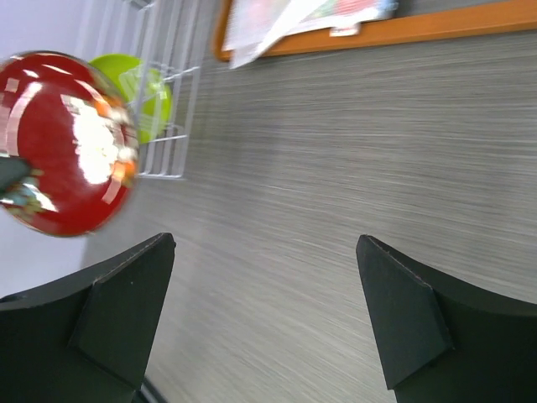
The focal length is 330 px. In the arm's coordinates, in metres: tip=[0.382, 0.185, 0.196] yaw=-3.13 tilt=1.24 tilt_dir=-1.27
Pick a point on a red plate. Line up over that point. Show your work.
Red plate: pixel (65, 121)
Spot straight below the gripper: (400, 263)
Gap right in the picture ≈ -0.202 m
Gap up in the picture ≈ 0.117 m
Picture right, in the arm's axes = (cos(yaw), sin(yaw)) = (cos(-3.13), sin(-3.13)) = (-1.000, -0.012)
Picture up, in the arm's axes = (-sin(yaw), cos(yaw)) = (0.012, -1.000)
Move = gap right · picture right + gap up · picture up = -0.202 · (-1.000, -0.012) + 0.117 · (0.012, -1.000) = (0.203, -0.115) m
Goal = tip + move = (0.382, 0.185) + (0.203, -0.115) = (0.585, 0.070) m
Distance to move = √(0.203² + (-0.115)²) = 0.233 m
Lined up to begin with (within 0.02 m)? 0.233 ≥ 0.02, so no
